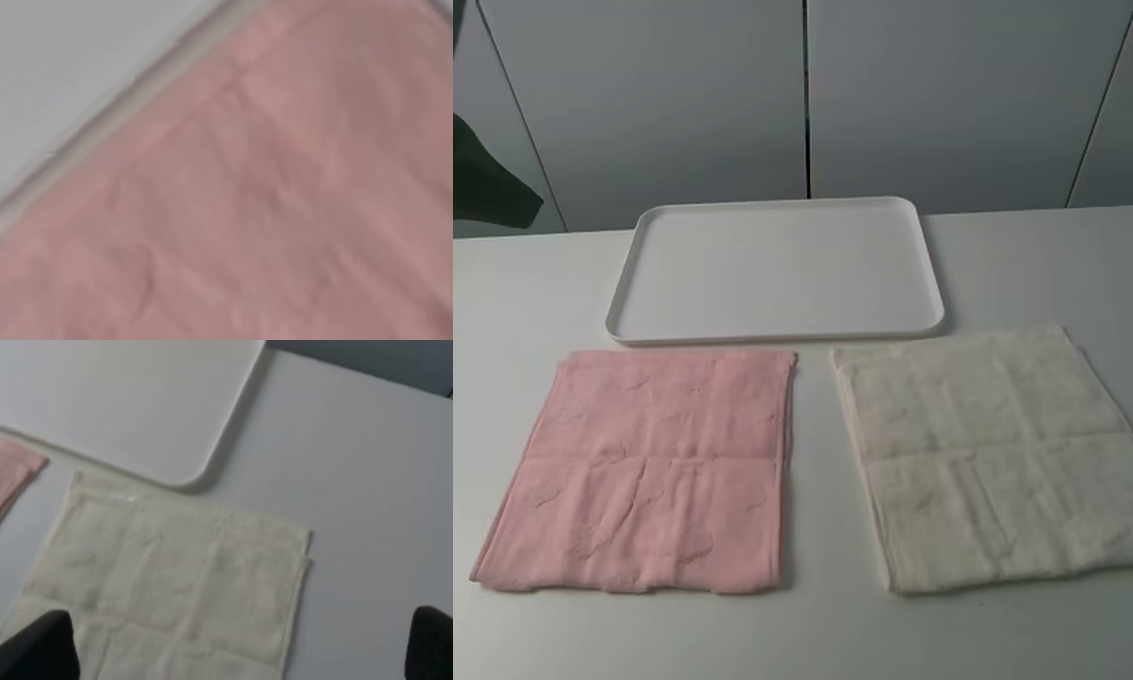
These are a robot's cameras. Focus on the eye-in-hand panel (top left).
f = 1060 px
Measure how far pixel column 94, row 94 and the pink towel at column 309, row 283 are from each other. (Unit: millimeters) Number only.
106
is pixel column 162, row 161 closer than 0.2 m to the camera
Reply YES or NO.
NO
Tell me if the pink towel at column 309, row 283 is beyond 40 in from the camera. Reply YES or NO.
NO
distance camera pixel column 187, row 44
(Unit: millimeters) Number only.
407
